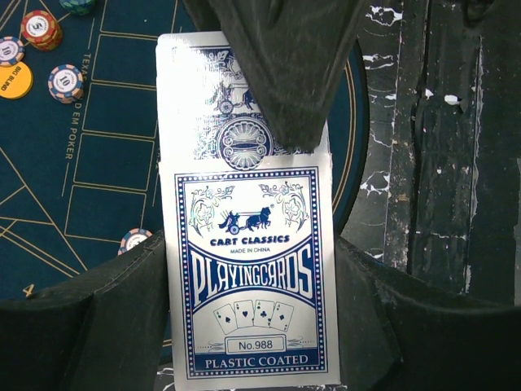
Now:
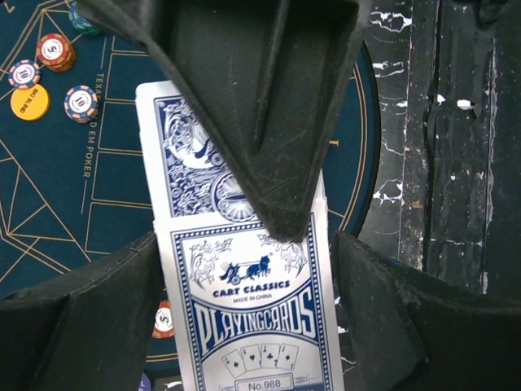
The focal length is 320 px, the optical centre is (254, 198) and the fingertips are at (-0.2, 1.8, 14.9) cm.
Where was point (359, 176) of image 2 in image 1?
[346, 167]
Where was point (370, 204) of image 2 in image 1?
[357, 195]
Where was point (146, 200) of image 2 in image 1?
[128, 183]
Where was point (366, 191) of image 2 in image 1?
[353, 182]
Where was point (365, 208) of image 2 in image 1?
[351, 198]
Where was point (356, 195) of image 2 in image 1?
[344, 186]
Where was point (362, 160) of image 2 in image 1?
[350, 151]
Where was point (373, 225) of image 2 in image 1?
[359, 215]
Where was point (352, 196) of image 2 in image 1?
[339, 187]
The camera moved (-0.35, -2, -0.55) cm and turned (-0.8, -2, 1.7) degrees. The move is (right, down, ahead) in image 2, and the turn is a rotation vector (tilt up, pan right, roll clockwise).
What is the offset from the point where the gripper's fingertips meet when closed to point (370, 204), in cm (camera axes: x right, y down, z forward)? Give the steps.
In image 1: (357, 195)
Lens distortion: small
Without the rotation = (357, 195) rotated by (0.8, 2, -1.7) degrees = (369, 187)
Shift in y = 187 - 204 = -17 px
Pixels from centre = 187 - 198 = -11 px
Depth = (focal length * move down - pixels from centre * move ahead) / shift = (320 * (-2) - (-11) * (-0.55)) / (-17) = (-640 - 6.05) / (-17) = -646.05 / (-17) = 38.0 cm
Right of the camera ~ 13.9 cm
Down from the camera ~ 0.8 cm
From the fingertips = (right, down, depth) - fingertips = (13.9, 0.8, 38.0) - (-0.2, 1.8, 14.9) = (14.1, -1.0, 23.1) cm
Would the fingertips close on that exact spot? no
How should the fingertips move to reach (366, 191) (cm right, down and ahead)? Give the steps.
In image 1: (353, 182)
Lens distortion: small
Without the rotation = (353, 182) rotated by (0.8, 2, -1.7) degrees = (365, 174)
Shift in y = 174 - 191 = -17 px
Pixels from centre = 174 - 198 = -24 px
Depth = (focal length * move down - pixels from centre * move ahead) / shift = (320 * (-2) - (-24) * (-0.55)) / (-17) = (-640 - 13.2) / (-17) = -653.2 / (-17) = 38.4 cm
Right of the camera = (x - centre x) * depth / focal length = (366 - 254) * 38.4 / 320 = 13.4 cm
Down from the camera = (y - centre y) * depth / focal length = (191 - 198) * 38.4 / 320 = -0.8 cm
From the fingertips = (right, down, depth) - fingertips = (13.4, -0.8, 38.4) - (-0.2, 1.8, 14.9) = (13.6, -2.6, 23.5) cm
Would the fingertips close on that exact spot? no
